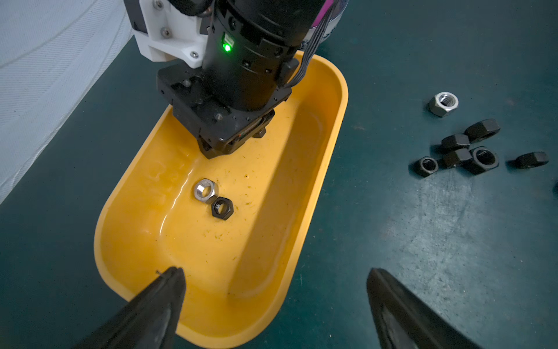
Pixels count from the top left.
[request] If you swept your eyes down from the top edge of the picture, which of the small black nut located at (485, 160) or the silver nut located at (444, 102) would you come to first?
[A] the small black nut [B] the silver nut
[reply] [B]
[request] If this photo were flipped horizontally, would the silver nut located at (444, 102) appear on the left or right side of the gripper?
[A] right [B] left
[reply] [B]
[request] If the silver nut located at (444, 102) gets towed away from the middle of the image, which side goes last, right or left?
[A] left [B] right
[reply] [A]
